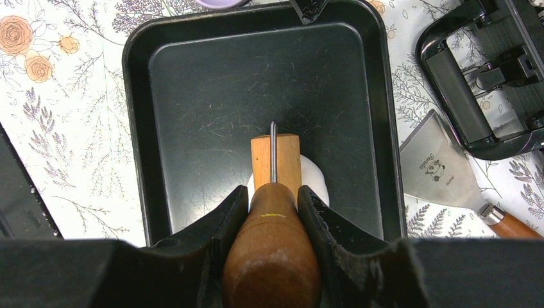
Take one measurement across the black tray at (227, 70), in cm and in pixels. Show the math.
Real span ≈ 24.1 cm
Edges: (134, 142), (393, 116)
Span in pixels = √((393 − 134)² + (142 − 116)²) = 260 px
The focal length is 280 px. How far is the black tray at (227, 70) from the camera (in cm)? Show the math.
Distance = focal length × real span / span in pixels = 280 × 24.1 / 260 = 26.0 cm
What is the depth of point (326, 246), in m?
0.071
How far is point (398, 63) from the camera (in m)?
0.271
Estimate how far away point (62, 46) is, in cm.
27.5
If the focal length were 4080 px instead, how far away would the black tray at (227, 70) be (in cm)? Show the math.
Distance = focal length × real span / span in pixels = 4080 × 24.1 / 260 = 378.2 cm
